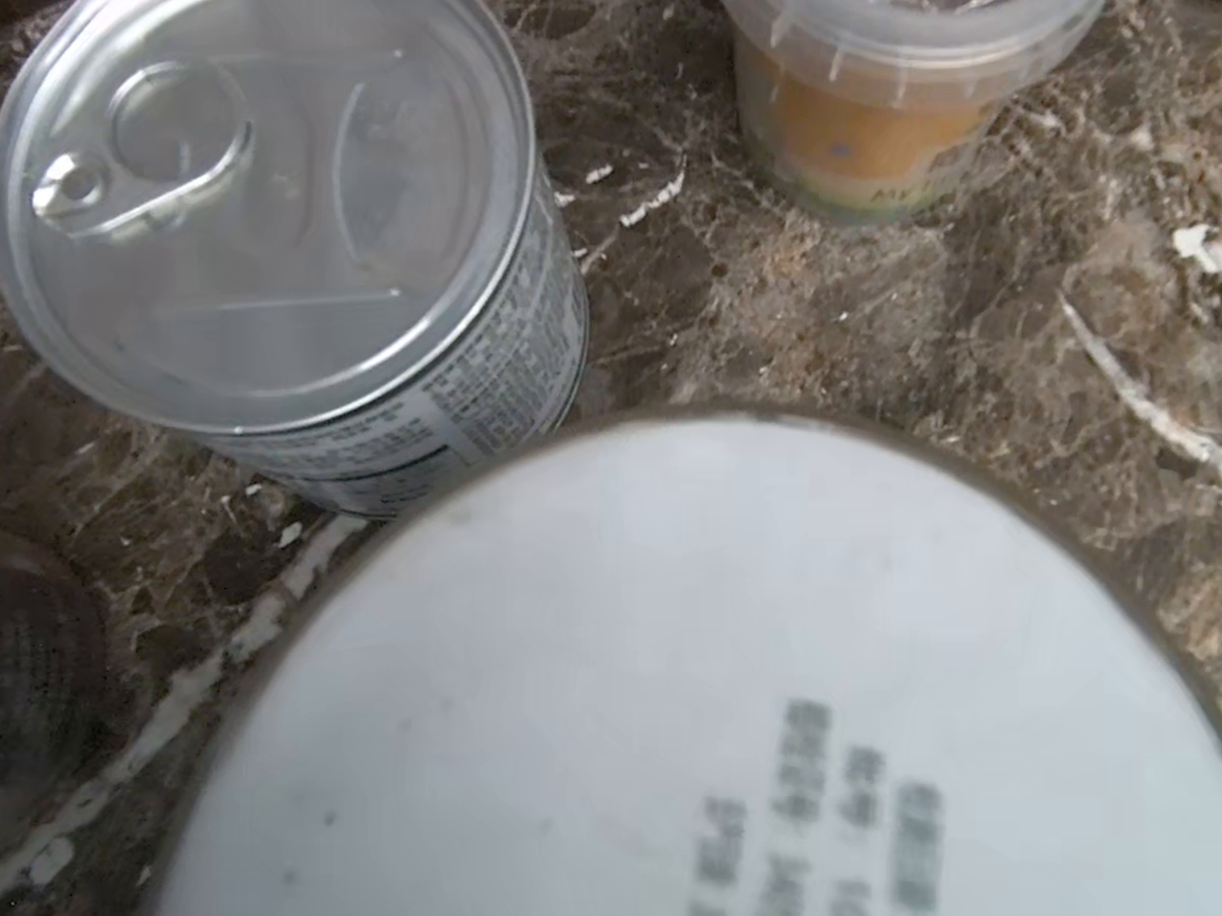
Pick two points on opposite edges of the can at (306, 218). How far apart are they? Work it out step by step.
Real size ~ 7.2 cm
Edges: (7, 304), (537, 153)
Apparent size = sqrt((537 - 7)**2 + (304 - 153)**2) = 551 px
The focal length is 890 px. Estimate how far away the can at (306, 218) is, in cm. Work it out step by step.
Depth = focal length * real size / apparent size = 890 * 7.2 / 551 = 11.6 cm
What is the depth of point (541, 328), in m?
0.146
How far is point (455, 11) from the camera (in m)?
0.131
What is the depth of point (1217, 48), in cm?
20.4
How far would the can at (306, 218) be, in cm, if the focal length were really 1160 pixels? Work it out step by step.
Depth = focal length * real size / apparent size = 1160 * 7.2 / 551 = 15.2 cm
